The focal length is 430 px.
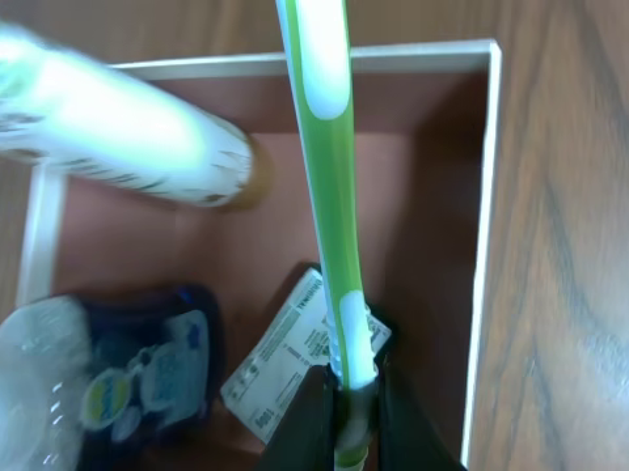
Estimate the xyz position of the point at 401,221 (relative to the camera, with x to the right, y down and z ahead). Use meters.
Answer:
(0.046, -0.007, 0.224)

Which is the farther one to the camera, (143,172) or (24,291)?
(24,291)

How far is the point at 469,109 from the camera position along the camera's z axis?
0.587ft

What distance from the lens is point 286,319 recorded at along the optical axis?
0.700 ft

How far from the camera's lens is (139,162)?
16.7cm

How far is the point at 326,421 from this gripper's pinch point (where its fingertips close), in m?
0.020

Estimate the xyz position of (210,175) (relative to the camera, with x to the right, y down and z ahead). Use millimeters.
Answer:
(-48, -28, 203)

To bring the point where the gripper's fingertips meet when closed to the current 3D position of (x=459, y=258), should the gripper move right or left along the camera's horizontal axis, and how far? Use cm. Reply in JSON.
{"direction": "right", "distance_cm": 6.7}

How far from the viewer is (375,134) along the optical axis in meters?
0.233

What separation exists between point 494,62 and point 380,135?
0.107 m

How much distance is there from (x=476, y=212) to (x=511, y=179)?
0.92 inches

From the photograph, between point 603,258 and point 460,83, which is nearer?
point 460,83

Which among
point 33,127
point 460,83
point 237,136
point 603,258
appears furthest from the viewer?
point 237,136

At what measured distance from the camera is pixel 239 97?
0.202 meters

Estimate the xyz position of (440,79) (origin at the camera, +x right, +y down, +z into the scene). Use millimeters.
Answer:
(47, -58, 155)

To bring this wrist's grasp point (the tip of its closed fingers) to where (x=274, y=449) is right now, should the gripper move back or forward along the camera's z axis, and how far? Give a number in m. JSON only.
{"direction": "back", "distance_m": 0.031}

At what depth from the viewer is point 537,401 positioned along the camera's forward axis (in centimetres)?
19.2

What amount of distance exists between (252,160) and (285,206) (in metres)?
0.034

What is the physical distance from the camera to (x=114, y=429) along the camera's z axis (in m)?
0.184

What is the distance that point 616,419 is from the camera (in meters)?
0.180

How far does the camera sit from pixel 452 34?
0.222 m

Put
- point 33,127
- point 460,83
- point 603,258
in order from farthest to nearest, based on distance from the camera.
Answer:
point 603,258
point 460,83
point 33,127

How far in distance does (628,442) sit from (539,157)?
0.446 feet

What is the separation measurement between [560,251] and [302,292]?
12.6cm

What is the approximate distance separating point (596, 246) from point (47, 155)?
0.225 meters

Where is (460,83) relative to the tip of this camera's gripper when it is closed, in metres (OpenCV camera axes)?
(0.048, -0.091, 0.059)

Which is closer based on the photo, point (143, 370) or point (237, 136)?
point (143, 370)
